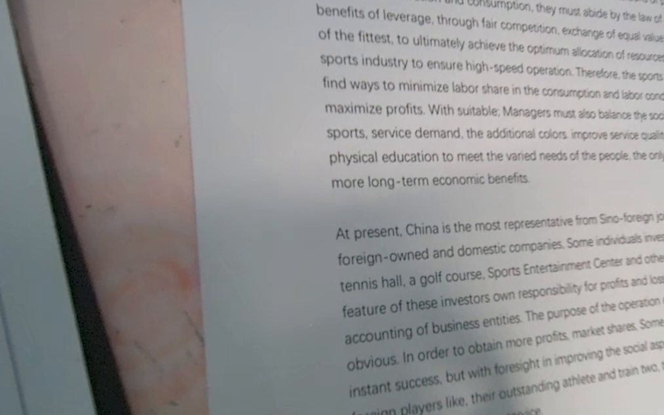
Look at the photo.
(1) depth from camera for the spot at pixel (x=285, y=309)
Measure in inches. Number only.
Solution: 4.4
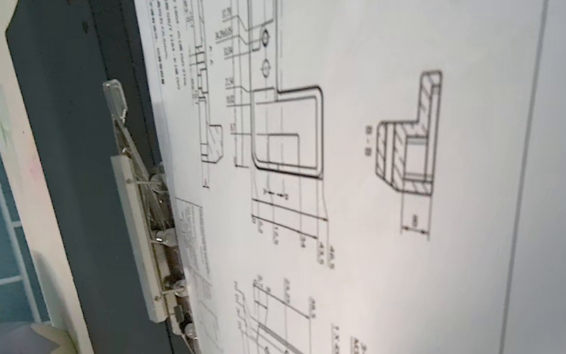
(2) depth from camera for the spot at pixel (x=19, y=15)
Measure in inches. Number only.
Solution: 15.8
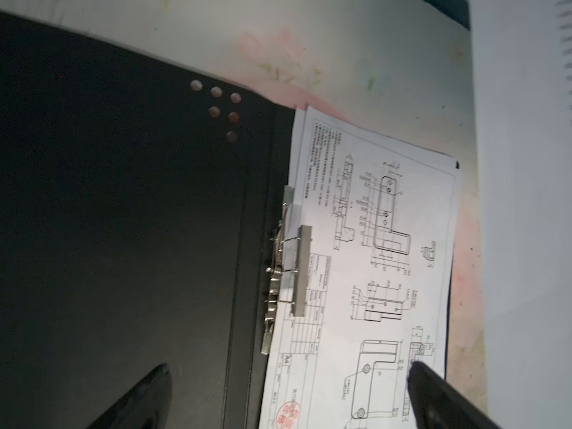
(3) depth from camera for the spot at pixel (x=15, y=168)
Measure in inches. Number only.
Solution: 6.1
